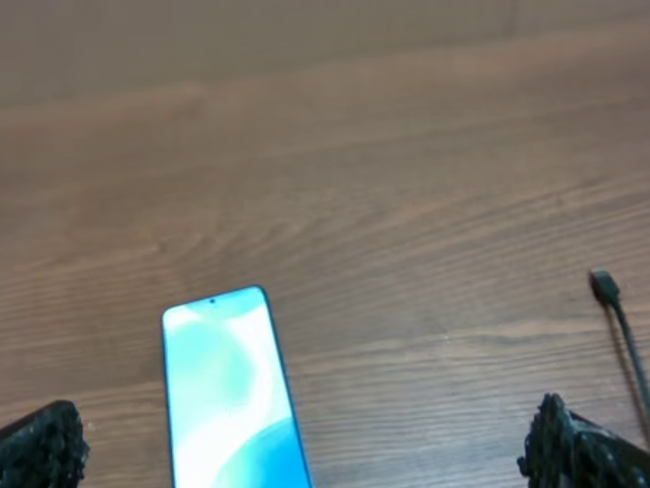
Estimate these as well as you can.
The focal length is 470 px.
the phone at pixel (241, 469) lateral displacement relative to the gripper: left by 4 cm
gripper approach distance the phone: 11 cm
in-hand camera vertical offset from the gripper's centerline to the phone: down by 15 cm
